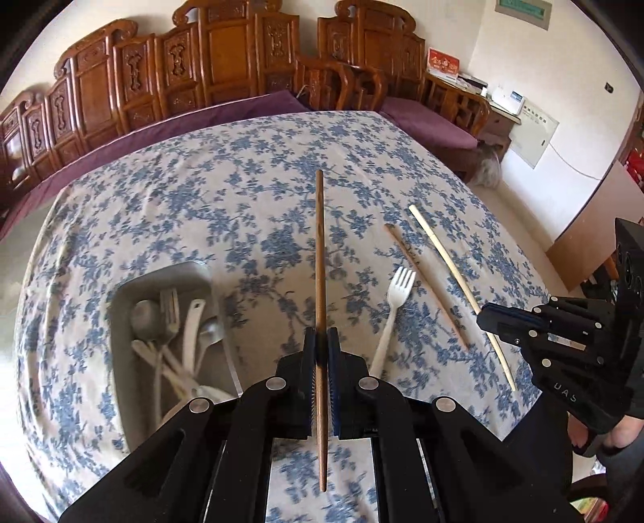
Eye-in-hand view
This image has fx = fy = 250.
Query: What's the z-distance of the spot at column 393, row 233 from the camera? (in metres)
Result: approx. 0.338 metres
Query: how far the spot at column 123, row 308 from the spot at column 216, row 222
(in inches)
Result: approx. 7.0 inches
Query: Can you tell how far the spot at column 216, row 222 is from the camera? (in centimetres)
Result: approx. 32.5 centimetres
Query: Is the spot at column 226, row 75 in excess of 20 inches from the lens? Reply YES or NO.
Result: YES
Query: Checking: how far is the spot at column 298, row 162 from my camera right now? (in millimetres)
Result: approx. 424 millimetres
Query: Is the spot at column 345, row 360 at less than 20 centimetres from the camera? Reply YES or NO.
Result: YES
